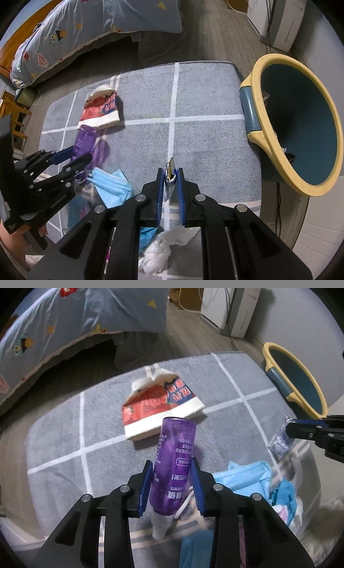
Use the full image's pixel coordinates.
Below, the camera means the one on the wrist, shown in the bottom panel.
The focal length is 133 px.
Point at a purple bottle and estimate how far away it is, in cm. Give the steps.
Position in the image: (175, 460)
Endpoints: (153, 476), (186, 482)
Size in pixels = sqrt((186 - 153)^2 + (482 - 476)^2) = 34 px
True size: about 2.8 cm
Depth = focal length * true size / size in pixels = 133 * 2.8 / 34 = 11.0 cm
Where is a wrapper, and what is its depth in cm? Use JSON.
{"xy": [282, 441], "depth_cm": 12.8}
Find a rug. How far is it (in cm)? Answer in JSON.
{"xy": [65, 439], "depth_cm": 14.9}
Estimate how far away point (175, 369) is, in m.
0.20
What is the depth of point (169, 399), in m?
0.16
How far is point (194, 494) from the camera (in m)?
0.14
